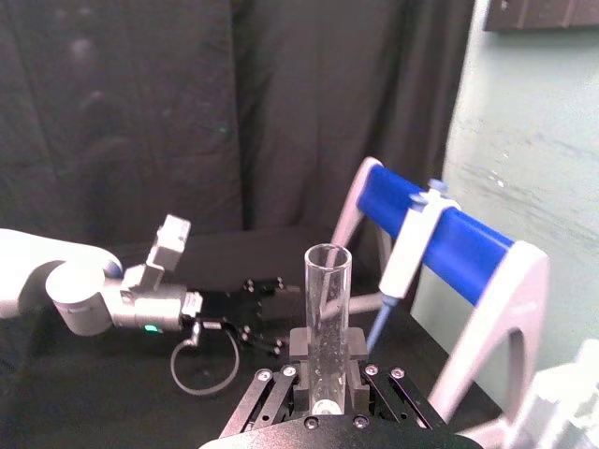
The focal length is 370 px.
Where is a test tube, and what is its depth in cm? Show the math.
Position in the image: (327, 299)
Endpoints: (306, 329), (347, 329)
Span in the image = 347 - 306 = 41 px
Real span: about 1.5 cm
Distance from the camera = focal length * real span / span in the image = 370 * 1.5 / 41 = 13.5 cm
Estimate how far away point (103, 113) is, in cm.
70.5
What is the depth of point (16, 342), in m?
0.54
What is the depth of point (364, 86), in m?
0.81
